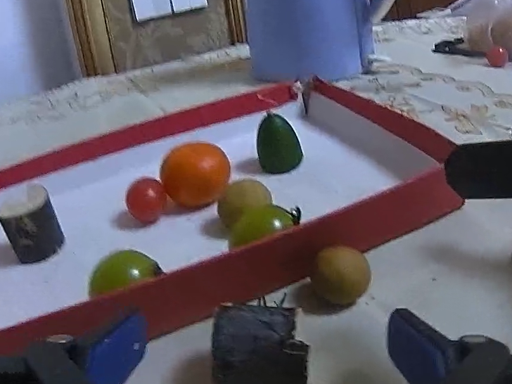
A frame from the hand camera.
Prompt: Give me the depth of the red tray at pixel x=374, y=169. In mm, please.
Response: ~310 mm

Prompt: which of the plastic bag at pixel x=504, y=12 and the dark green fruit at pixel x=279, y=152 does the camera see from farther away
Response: the plastic bag

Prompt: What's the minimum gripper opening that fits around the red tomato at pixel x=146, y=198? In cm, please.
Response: ~2.5 cm

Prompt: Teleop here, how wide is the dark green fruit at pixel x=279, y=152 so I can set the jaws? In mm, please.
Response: ~29 mm

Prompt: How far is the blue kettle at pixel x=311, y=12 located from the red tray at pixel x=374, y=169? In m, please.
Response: ~0.250 m

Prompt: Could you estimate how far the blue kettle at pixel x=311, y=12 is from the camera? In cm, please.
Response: ~48.0 cm

